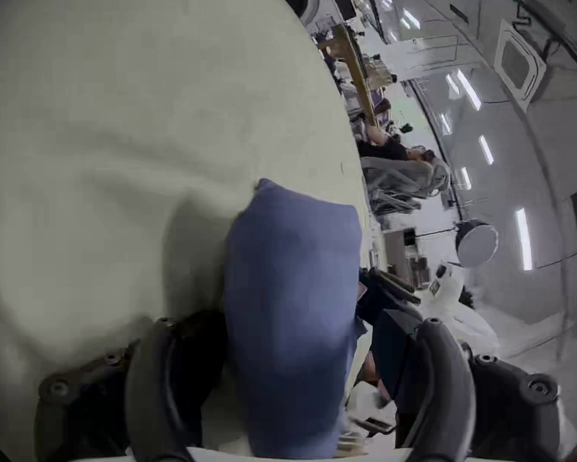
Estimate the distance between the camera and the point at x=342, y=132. Somewhere near 65.7 centimeters.
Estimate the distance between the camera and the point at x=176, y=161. Somewhere near 9.3 centimeters.
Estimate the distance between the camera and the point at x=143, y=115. Somewhere near 7.3 centimeters.
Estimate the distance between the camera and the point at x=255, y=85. Somewhere near 16.9 centimeters.
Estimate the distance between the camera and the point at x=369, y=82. Somewhere near 123.4 centimeters.
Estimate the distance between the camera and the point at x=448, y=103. Somewhere near 516.8 centimeters.
